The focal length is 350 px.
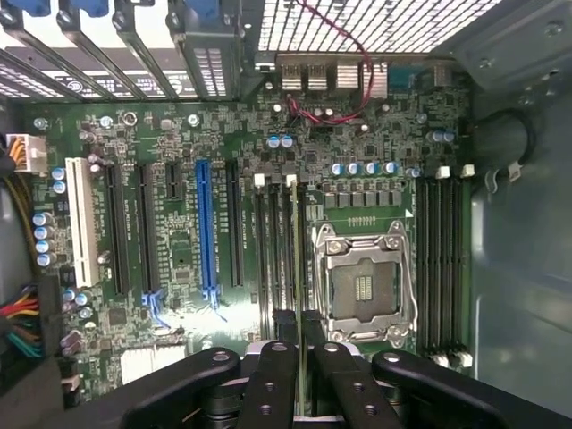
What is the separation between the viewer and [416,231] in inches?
10.90

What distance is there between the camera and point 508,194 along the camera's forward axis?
0.246 m

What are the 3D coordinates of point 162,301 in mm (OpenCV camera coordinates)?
(-90, 60, 255)

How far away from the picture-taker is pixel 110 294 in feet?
0.823

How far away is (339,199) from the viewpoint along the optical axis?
26.1cm

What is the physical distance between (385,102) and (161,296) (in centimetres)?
22.0

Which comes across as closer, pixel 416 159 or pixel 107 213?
pixel 107 213

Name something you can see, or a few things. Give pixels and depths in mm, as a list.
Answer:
- square silver CPU socket (362, 282): 272 mm

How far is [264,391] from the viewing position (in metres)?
0.083

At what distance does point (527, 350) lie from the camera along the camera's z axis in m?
0.233

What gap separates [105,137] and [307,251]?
165 mm

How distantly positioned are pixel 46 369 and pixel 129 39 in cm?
20.0

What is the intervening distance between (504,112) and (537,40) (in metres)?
0.077

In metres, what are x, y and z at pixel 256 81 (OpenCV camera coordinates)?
(-0.021, -0.096, 0.247)

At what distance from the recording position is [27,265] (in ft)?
0.776

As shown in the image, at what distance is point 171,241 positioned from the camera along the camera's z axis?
253 mm

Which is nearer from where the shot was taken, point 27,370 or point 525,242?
point 27,370

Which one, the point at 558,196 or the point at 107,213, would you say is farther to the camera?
the point at 107,213
